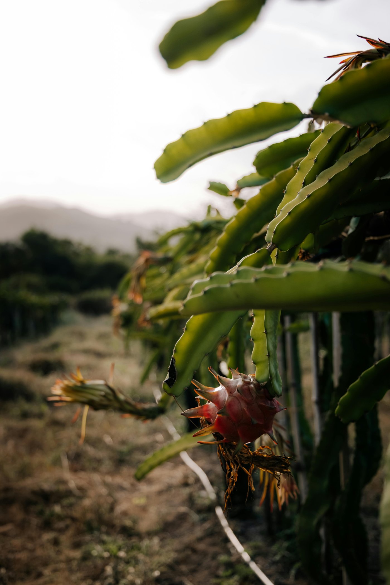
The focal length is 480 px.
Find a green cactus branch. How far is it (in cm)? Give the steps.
Pixel: (226, 135)
Edges: (154, 166), (296, 107)
Size in pixels = √((296 − 154)² + (166 − 107)²) = 154 px
True size ≈ 19.0 cm
Depth = focal length × true size / size in pixels = 480 × 19.0 / 154 = 59.2 cm
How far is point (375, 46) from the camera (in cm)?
52.7
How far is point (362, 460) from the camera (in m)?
0.780
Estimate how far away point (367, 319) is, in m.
0.777
